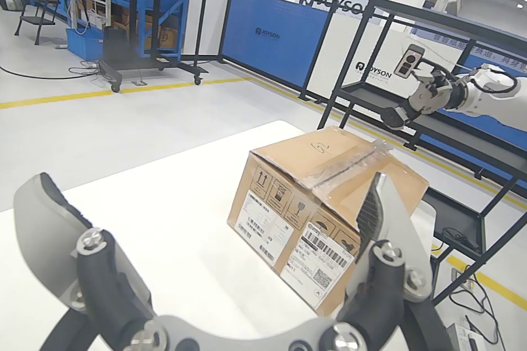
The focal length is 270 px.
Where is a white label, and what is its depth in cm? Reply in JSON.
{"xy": [259, 224], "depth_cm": 45.1}
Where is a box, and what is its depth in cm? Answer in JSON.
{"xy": [306, 185], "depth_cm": 37.4}
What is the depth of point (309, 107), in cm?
326.0
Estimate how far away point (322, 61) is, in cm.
323.0
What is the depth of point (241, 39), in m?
3.810
